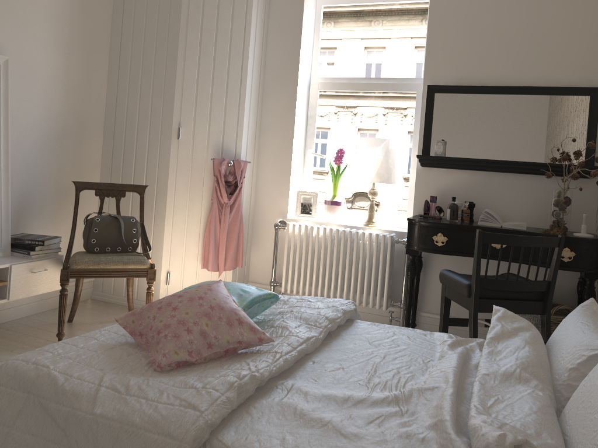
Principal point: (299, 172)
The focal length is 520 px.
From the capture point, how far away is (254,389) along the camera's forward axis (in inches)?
51.8

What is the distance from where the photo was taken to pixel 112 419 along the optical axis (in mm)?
1156

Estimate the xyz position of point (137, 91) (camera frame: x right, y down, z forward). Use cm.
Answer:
(-117, -58, 373)

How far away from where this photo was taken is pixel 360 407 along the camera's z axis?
132 cm

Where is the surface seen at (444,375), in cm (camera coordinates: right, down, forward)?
(42, 59, 149)

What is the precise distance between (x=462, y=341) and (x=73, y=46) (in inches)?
121

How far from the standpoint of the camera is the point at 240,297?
1.83 m

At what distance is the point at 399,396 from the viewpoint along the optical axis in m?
1.38

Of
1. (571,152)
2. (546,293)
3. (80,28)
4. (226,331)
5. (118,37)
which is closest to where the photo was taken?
(226,331)

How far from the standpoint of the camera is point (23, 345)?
9.25 ft

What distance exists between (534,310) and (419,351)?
1.08 m

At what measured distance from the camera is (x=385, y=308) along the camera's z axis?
352 centimetres

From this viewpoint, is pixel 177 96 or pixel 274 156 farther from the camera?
pixel 274 156

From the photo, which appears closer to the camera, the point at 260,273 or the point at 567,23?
the point at 567,23

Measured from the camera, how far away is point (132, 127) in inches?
147

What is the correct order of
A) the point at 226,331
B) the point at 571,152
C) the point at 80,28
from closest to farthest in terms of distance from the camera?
the point at 226,331
the point at 571,152
the point at 80,28

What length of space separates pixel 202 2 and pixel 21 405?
117 inches

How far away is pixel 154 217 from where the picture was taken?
366cm

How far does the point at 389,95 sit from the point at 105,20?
218 centimetres

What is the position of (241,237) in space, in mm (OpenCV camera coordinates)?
(-427, 486, 3821)

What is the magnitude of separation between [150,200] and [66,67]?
1.06 metres

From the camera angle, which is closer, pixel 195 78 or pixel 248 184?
pixel 195 78

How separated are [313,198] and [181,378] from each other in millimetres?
2714
